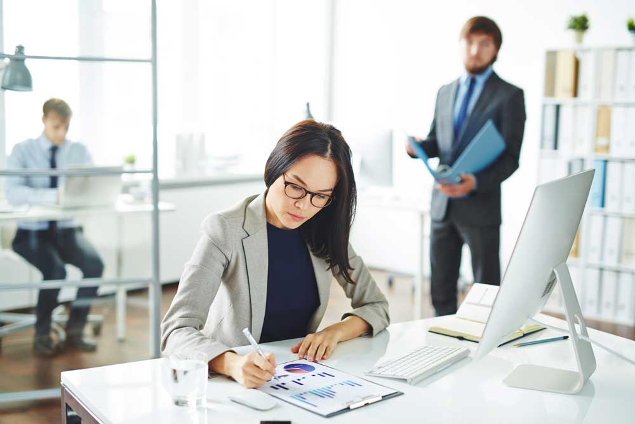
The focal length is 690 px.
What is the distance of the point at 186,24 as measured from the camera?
525 centimetres

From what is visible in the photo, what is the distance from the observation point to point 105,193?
3283mm

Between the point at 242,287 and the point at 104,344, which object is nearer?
the point at 242,287

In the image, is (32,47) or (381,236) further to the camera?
(381,236)

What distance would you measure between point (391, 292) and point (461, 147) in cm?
213

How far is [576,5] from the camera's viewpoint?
15.6ft

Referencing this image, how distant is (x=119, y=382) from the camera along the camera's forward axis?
1459mm

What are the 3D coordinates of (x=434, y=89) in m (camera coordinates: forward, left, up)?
(5.56, -0.94, 0.98)

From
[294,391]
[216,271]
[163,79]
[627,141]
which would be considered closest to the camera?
[294,391]

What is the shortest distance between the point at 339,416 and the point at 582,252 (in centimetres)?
364

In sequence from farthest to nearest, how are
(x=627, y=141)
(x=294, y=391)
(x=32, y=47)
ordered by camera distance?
(x=627, y=141)
(x=32, y=47)
(x=294, y=391)

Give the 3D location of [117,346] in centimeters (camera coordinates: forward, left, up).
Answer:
(340, 98, -66)

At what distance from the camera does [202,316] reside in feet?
5.57

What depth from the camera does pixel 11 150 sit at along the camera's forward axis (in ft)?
9.82

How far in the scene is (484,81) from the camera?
3283 millimetres

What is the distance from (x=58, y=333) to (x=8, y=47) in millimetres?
1310

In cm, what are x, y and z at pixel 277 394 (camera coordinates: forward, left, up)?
(141, 8, -37)

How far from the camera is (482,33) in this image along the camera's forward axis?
3.21 meters

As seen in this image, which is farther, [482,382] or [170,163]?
[170,163]

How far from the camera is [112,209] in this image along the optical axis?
10.8ft

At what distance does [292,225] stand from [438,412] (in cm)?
64

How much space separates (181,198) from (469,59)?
2.73 metres

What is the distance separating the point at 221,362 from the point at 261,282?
1.17 feet
